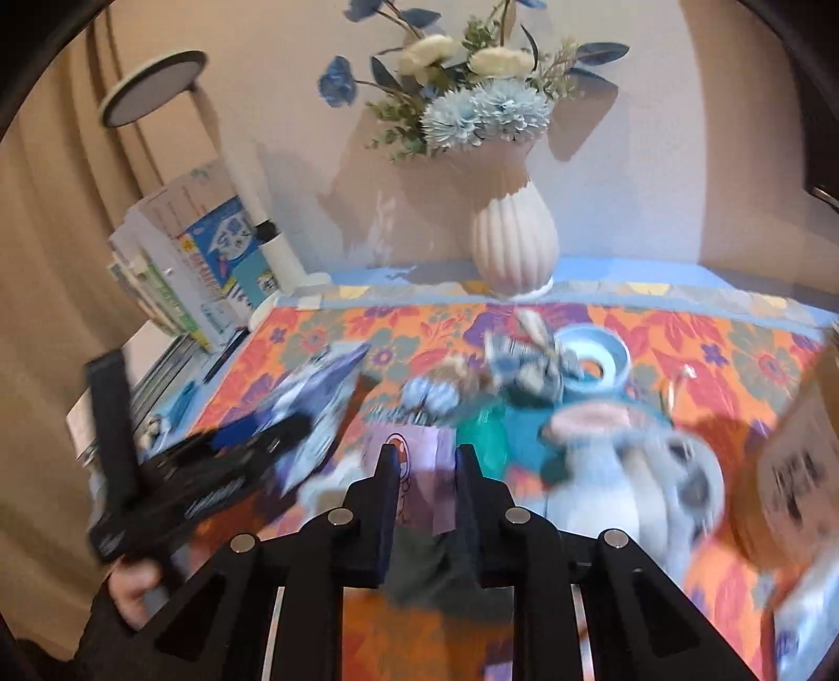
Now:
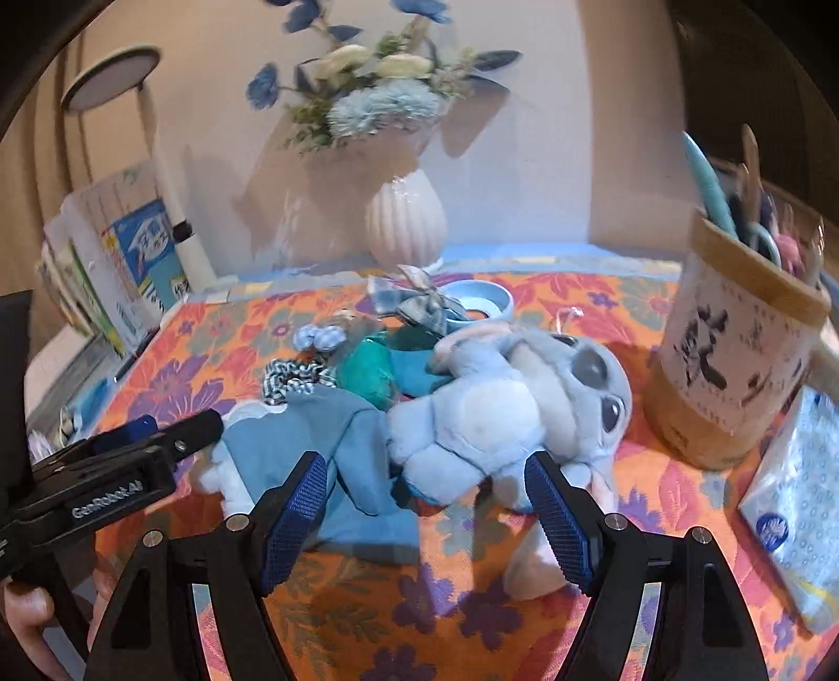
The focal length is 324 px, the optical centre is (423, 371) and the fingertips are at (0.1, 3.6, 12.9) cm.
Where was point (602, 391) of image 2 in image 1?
[699, 513]
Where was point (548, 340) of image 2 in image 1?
[662, 454]
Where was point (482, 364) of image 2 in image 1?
[599, 474]
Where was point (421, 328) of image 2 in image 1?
[538, 399]
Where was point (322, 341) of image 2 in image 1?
[434, 406]
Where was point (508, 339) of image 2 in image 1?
[625, 439]
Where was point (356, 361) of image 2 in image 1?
[471, 436]
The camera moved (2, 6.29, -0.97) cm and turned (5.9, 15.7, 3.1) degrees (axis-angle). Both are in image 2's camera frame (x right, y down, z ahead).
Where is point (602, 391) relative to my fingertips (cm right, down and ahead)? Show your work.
Same point in image 1: (699, 513)
Lens distortion: too large to triangulate
Depth by eye ≈ 12.9 cm
Right of the camera ≈ 8.0 cm
Down from the camera ≈ 0.9 cm
From the fingertips = (right, down, depth) - fingertips = (8.0, 0.9, 12.9) - (0.1, 3.6, 12.9) = (7.9, -2.7, 0.0) cm
Between the fingers? no
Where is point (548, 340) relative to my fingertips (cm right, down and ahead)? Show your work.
Same point in image 1: (662, 454)
Lens distortion: too large to triangulate
Depth by eye ≈ 14.9 cm
Right of the camera ≈ 6.1 cm
Down from the camera ≈ -1.5 cm
From the fingertips = (right, down, depth) - fingertips = (6.1, -1.5, 14.9) - (0.1, 3.6, 12.9) = (6.0, -5.1, 2.0) cm
Between the fingers? no
